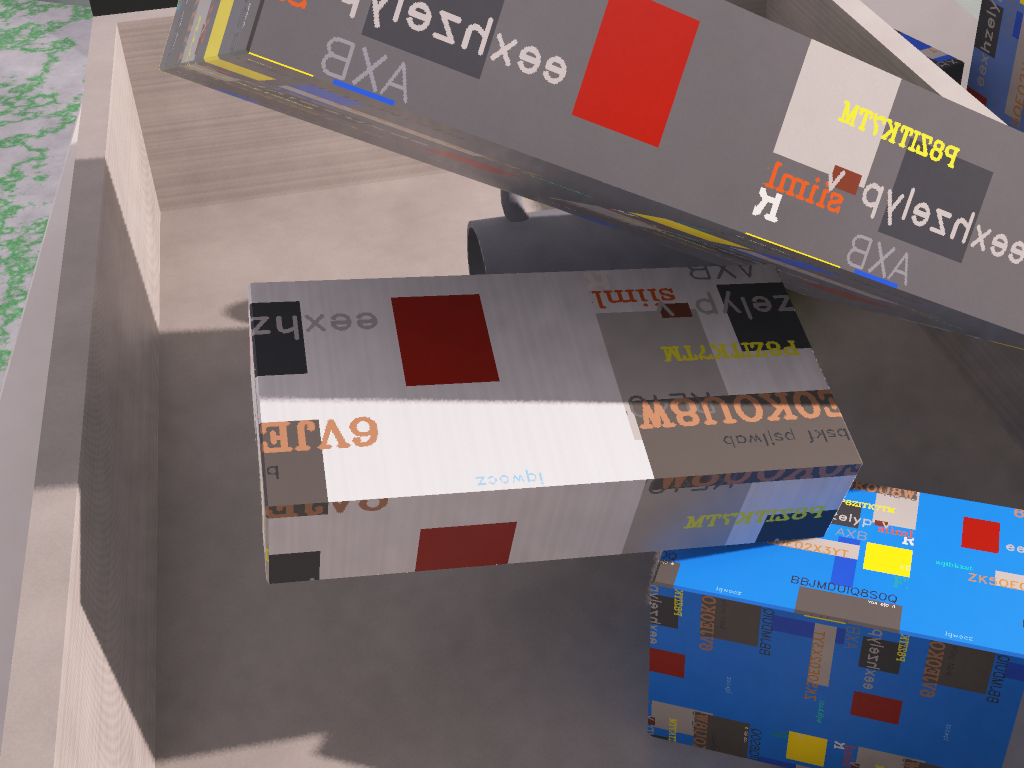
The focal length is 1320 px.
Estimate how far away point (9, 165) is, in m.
2.968
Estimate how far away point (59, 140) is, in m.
3.060
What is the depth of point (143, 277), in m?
0.655
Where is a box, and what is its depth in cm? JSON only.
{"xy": [536, 418], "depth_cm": 39.8}
